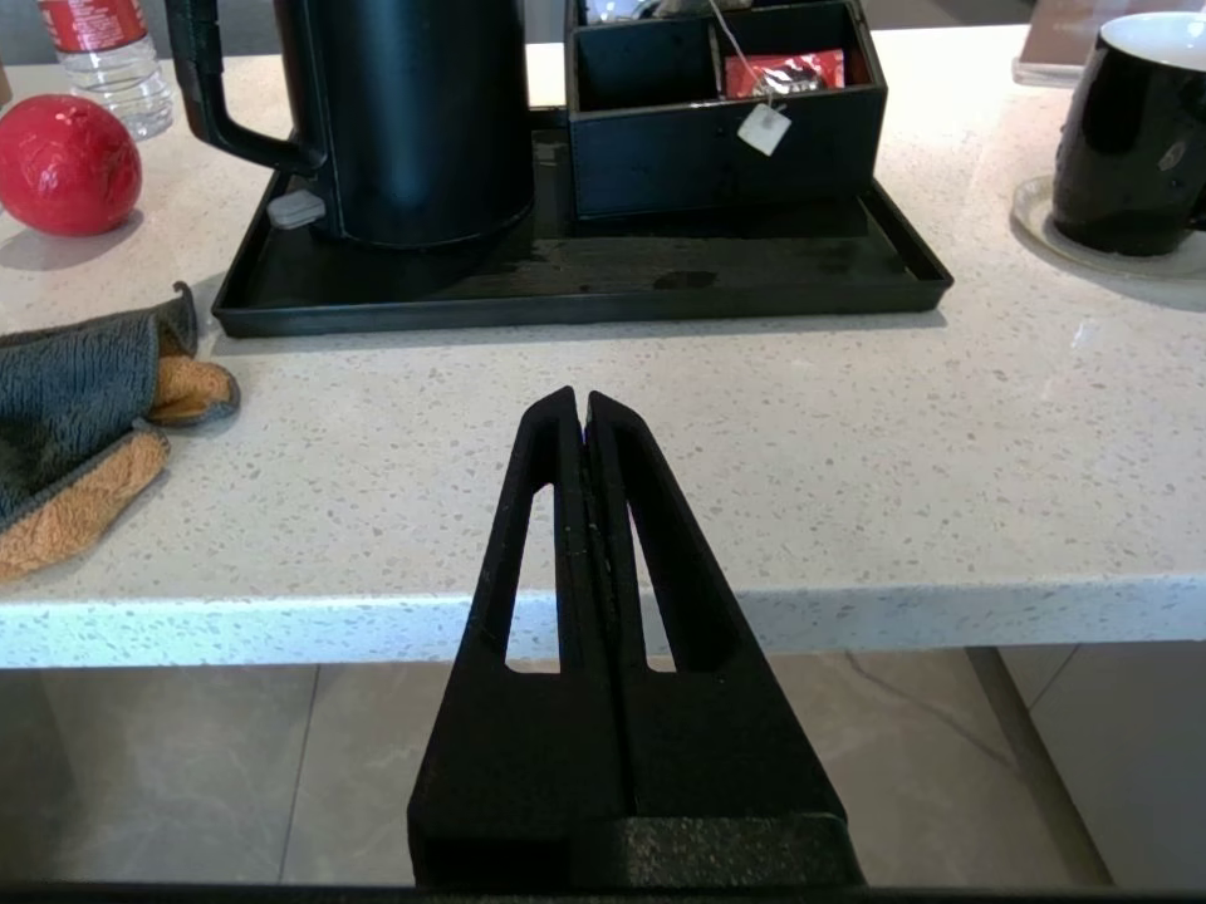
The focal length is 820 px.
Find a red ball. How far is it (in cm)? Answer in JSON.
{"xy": [65, 161], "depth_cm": 44.4}
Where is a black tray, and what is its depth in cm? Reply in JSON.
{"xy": [819, 255], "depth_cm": 42.0}
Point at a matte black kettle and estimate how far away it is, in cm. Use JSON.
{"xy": [406, 148], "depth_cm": 41.1}
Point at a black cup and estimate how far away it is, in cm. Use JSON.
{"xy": [1194, 92], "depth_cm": 37.3}
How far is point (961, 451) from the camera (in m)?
0.327
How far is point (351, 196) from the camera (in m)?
0.438
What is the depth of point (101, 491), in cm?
32.1
